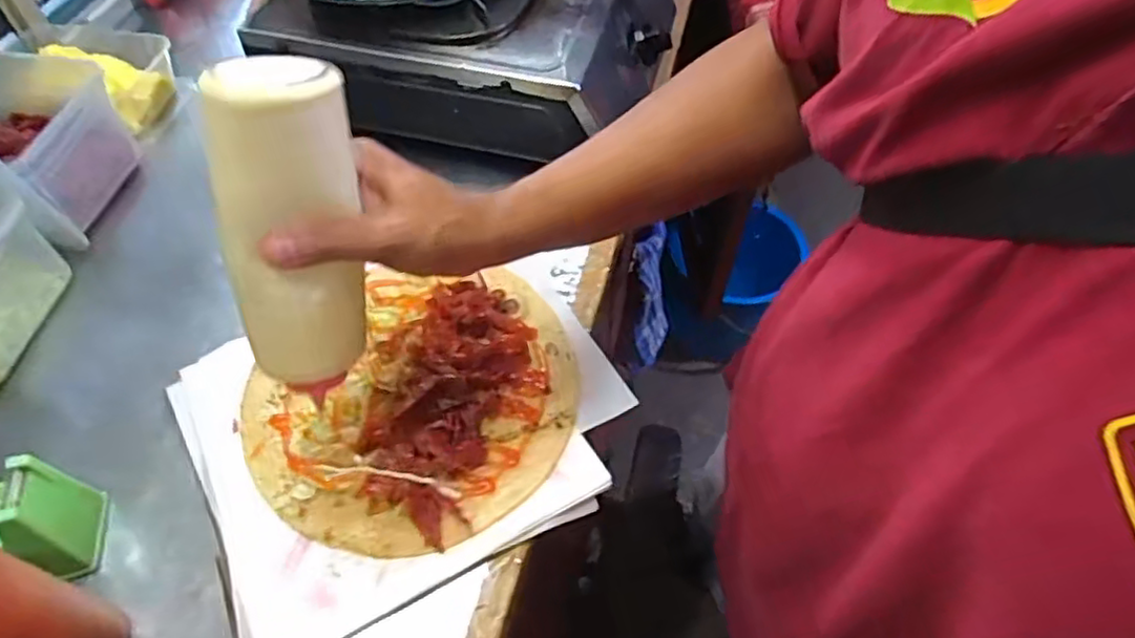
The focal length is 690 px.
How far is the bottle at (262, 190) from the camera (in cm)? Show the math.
Endpoints: (267, 54), (313, 391)
True size: about 19.2 cm
Size in the image = sqrt((313 - 267)^2 + (391 - 54)^2) = 340 px
Depth = focal length * true size / size in the image = 690 * 19.2 / 340 = 39.0 cm
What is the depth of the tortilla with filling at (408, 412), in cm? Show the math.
Endpoints: (240, 412), (576, 412)
True size: about 25.9 cm
Size in the image = 576 - 240 = 336 px
Depth = focal length * true size / size in the image = 690 * 25.9 / 336 = 53.2 cm
